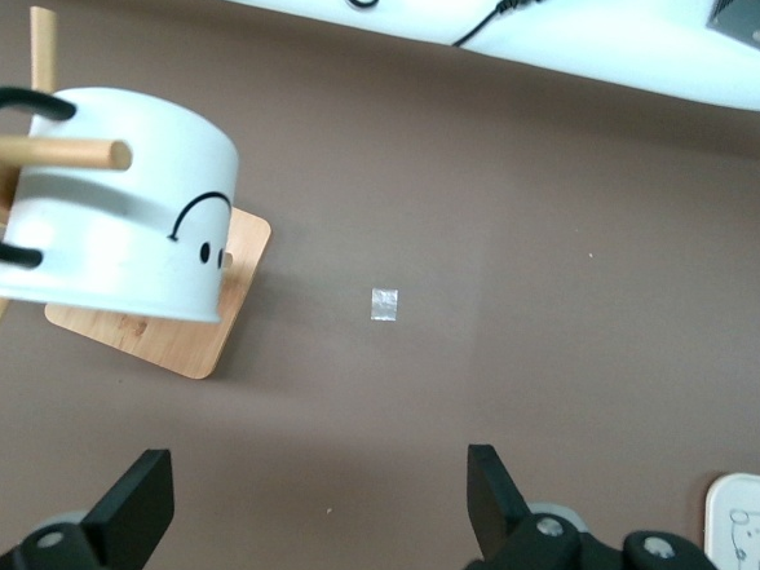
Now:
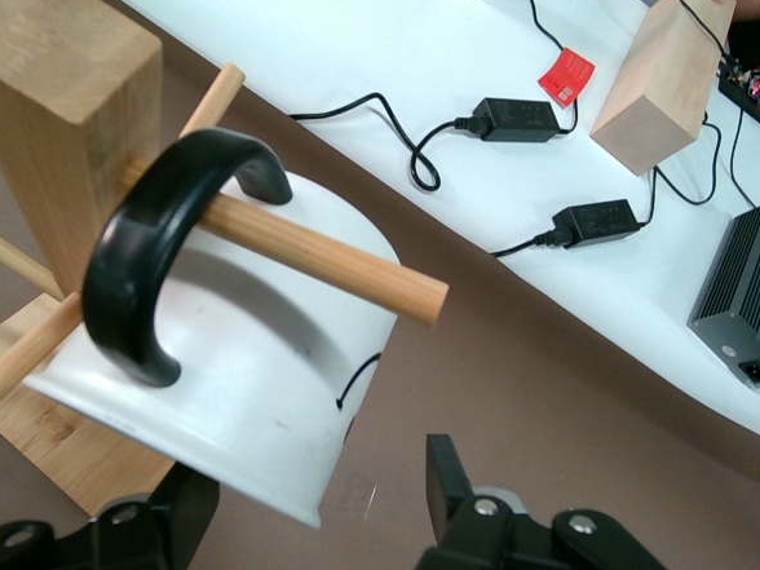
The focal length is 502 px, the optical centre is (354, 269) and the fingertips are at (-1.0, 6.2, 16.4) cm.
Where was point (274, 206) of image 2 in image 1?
[65, 123]
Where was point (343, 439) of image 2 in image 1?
[200, 259]
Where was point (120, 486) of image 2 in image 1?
[196, 350]
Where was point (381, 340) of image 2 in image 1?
[213, 181]
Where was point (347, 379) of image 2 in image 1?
[172, 220]
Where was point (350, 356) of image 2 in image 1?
[169, 203]
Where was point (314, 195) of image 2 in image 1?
[99, 101]
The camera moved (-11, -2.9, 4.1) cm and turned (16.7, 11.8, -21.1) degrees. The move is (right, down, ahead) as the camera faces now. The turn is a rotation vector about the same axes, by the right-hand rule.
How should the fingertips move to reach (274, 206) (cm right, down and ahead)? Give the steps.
In image 1: (65, 123)
Lens distortion: small
Corrected for the turn = (65, 123) rotated by (-16.7, -11.8, 21.1) degrees = (-7, 143)
Disparity in x = -7 − 274 = -281 px
Pixels from centre = -7 − 354 = -361 px
Depth = (focal length × move right − pixels from centre × move ahead) ÷ disparity = (502 × (-11) − (-361) × 4.1) ÷ (-281) = (-5522 − (-1480.1)) ÷ (-281) = -4041.9 ÷ (-281) = 14.4 cm
Right of the camera = (x − centre x) × depth ÷ focal length = (274 − 354) × 14.4 ÷ 502 = -2.3 cm
Down from the camera = (y − centre y) × depth ÷ focal length = (206 − 269) × 14.4 ÷ 502 = -1.8 cm
From the fingertips = (right, down, depth) − fingertips = (-2.3, -1.8, 14.4) − (-1.0, 6.2, 16.4) = (-1.3, -8.0, -2.0) cm
If I closed now, would that point be between the fingertips? no
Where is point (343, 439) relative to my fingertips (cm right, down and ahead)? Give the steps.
In image 1: (200, 259)
Lens distortion: small
Corrected for the turn = (200, 259) rotated by (-16.7, -11.8, 21.1) degrees = (62, 329)
Disparity in x = 62 − 343 = -281 px
Pixels from centre = 62 − 354 = -292 px
Depth = (focal length × move right − pixels from centre × move ahead) ÷ disparity = (502 × (-11) − (-292) × 4.1) ÷ (-281) = (-5522 − (-1197.2)) ÷ (-281) = -4324.8 ÷ (-281) = 15.4 cm
Right of the camera = (x − centre x) × depth ÷ focal length = (343 − 354) × 15.4 ÷ 502 = -0.3 cm
Down from the camera = (y − centre y) × depth ÷ focal length = (439 − 269) × 15.4 ÷ 502 = 5.2 cm
From the fingertips = (right, down, depth) − fingertips = (-0.3, 5.2, 15.4) − (-1.0, 6.2, 16.4) = (0.7, -1.0, -1.0) cm
If I closed now, would that point be between the fingertips? maybe
